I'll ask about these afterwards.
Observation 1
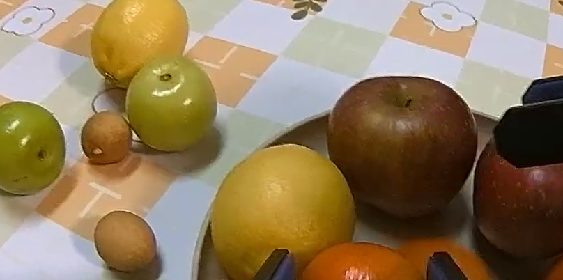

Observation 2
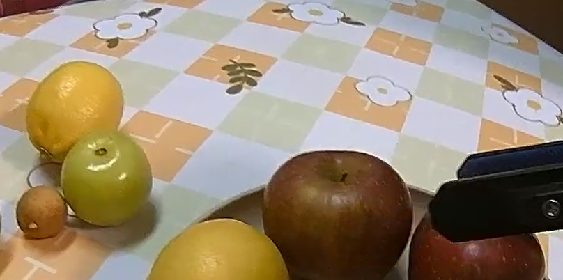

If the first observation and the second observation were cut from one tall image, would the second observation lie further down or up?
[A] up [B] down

[A]

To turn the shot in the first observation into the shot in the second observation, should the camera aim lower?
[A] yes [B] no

[B]

